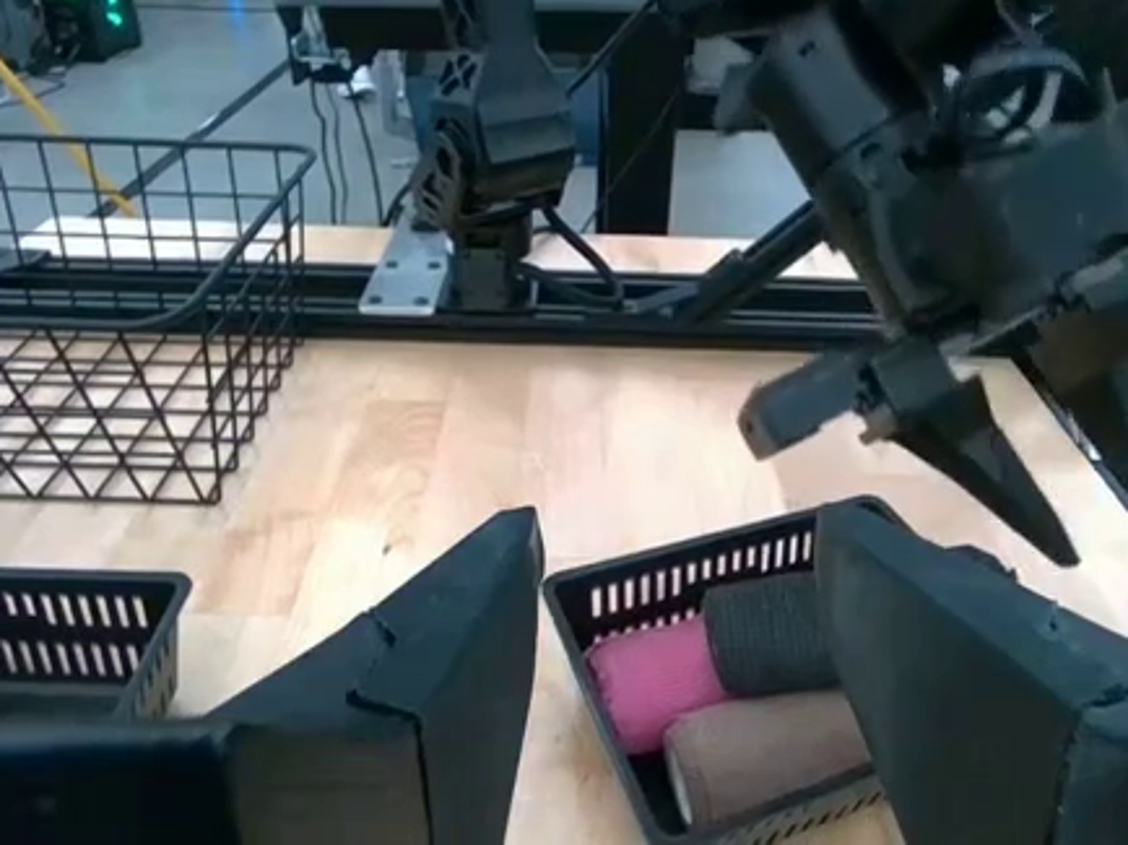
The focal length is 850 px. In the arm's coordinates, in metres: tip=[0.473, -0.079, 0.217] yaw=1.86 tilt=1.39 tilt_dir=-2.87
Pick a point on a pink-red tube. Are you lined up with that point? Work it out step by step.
Pink-red tube: pixel (656, 679)
Going straight down, the gripper lands: below the picture
Gap right in the picture ≈ 0.019 m
Gap up in the picture ≈ 0.127 m
Picture right, in the arm's axes = (cos(yaw), sin(yaw)) = (cos(1.86), sin(1.86)) = (-0.285, 0.958)
Picture up, in the arm's axes = (-sin(yaw), cos(yaw)) = (-0.958, -0.285)
Move = gap right · picture right + gap up · picture up = 0.019 · (-0.285, 0.958) + 0.127 · (-0.958, -0.285) = (-0.127, -0.018) m
Goal = tip + move = (0.473, -0.079) + (-0.127, -0.018) = (0.346, -0.097) m
Distance to move = √((-0.127)² + (-0.018)²) = 0.128 m
Lined up (within 0.02 m)? 0.128 ≥ 0.02, so no
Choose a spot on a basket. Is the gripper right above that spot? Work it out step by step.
Basket: pixel (674, 557)
Going straight down, the gripper lands: below the picture
Gap right in the picture ≈ 0.027 m
Gap up in the picture ≈ 0.172 m
Picture right, in the arm's axes = (cos(yaw), sin(yaw)) = (cos(1.86), sin(1.86)) = (-0.285, 0.958)
Picture up, in the arm's axes = (-sin(yaw), cos(yaw)) = (-0.958, -0.285)
Move = gap right · picture right + gap up · picture up = 0.027 · (-0.285, 0.958) + 0.172 · (-0.958, -0.285) = (-0.172, -0.023) m
Goal = tip + move = (0.473, -0.079) + (-0.172, -0.023) = (0.301, -0.102) m
Distance to move = √((-0.172)² + (-0.023)²) = 0.174 m
Lined up (within 0.02 m)? 0.174 ≥ 0.02, so no
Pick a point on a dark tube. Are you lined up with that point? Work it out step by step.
Dark tube: pixel (768, 625)
Going straight down, the gripper lands: below the picture
Gap right in the picture ≈ 0.058 m
Gap up in the picture ≈ 0.134 m
Picture right, in the arm's axes = (cos(yaw), sin(yaw)) = (cos(1.86), sin(1.86)) = (-0.285, 0.958)
Picture up, in the arm's axes = (-sin(yaw), cos(yaw)) = (-0.958, -0.285)
Move = gap right · picture right + gap up · picture up = 0.058 · (-0.285, 0.958) + 0.134 · (-0.958, -0.285) = (-0.145, 0.017) m
Goal = tip + move = (0.473, -0.079) + (-0.145, 0.017) = (0.328, -0.062) m
Distance to move = √((-0.145)² + 0.017²) = 0.146 m
Lined up (within 0.02 m)? 0.146 ≥ 0.02, so no
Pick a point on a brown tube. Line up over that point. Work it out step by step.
Brown tube: pixel (765, 747)
Going straight down, the gripper lands: below the picture
Gap right in the picture ≈ 0.055 m
Gap up in the picture ≈ 0.100 m
Picture right, in the arm's axes = (cos(yaw), sin(yaw)) = (cos(1.86), sin(1.86)) = (-0.285, 0.958)
Picture up, in the arm's axes = (-sin(yaw), cos(yaw)) = (-0.958, -0.285)
Move = gap right · picture right + gap up · picture up = 0.055 · (-0.285, 0.958) + 0.100 · (-0.958, -0.285) = (-0.111, 0.024) m
Goal = tip + move = (0.473, -0.079) + (-0.111, 0.024) = (0.362, -0.055) m
Distance to move = √((-0.111)² + 0.024²) = 0.114 m
Lined up to begin with (within 0.02 m)? 0.114 ≥ 0.02, so no
